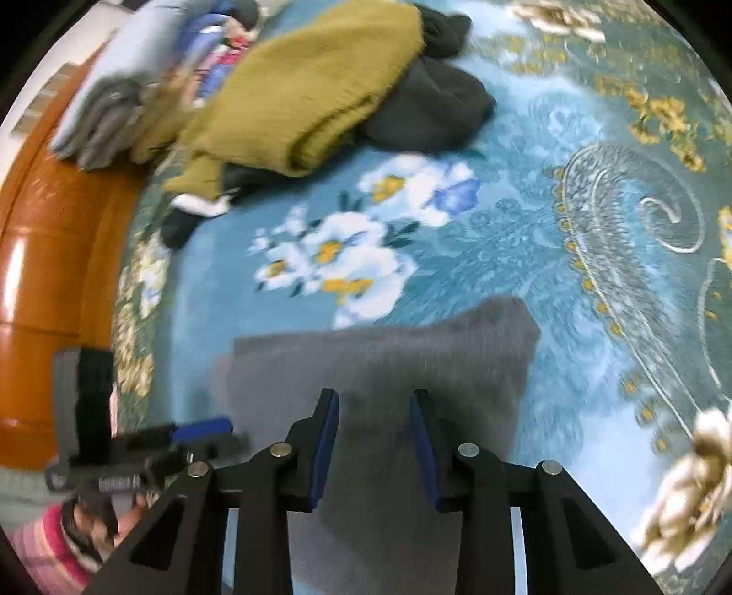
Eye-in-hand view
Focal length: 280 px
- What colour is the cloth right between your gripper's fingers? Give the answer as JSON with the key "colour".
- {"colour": "grey"}
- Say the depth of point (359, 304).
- about 0.208 m
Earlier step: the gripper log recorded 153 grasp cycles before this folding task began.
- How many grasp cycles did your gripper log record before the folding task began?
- The log recorded 153 grasp cycles.
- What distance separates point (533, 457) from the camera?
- about 0.137 m
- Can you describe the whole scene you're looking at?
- I'm looking down at a bed with a blue floral cover, and a grey cloth lies between my dark gripper fingers. Further back are a mustard-coloured garment, some dark cloth and a pile of folded fabrics, near a shiny brown wooden panel. At the lower left, someone's hand and pink sleeve can be seen beside another dark device.
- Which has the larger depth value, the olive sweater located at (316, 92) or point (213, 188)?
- point (213, 188)
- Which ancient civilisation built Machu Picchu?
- The Inca
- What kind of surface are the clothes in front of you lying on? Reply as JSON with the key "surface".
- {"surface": "bed with a patterned cover"}
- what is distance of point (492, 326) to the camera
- about 0.161 m
